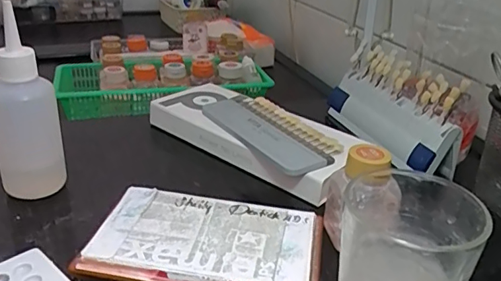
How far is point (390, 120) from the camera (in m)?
0.473
